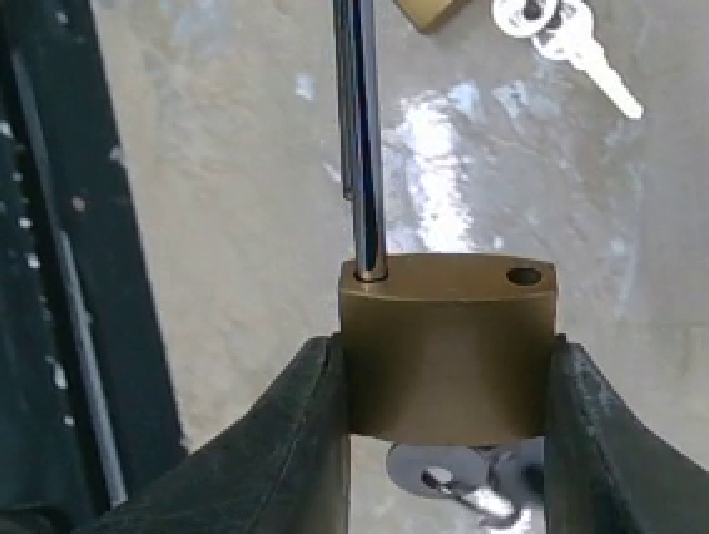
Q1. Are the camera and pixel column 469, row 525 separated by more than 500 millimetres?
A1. no

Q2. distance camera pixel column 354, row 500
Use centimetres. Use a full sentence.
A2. Along the camera's viewing axis, pixel column 354, row 500 is 11.3 centimetres out.

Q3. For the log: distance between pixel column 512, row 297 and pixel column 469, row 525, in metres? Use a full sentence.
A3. The distance from pixel column 512, row 297 to pixel column 469, row 525 is 0.210 metres.

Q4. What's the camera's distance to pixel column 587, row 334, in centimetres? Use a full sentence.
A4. The depth of pixel column 587, row 334 is 30.4 centimetres.

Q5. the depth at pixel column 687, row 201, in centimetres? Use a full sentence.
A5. Looking through the camera, pixel column 687, row 201 is about 28.9 centimetres away.

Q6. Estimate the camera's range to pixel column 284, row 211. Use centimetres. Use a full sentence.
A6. Pixel column 284, row 211 has a depth from the camera of 33.4 centimetres.

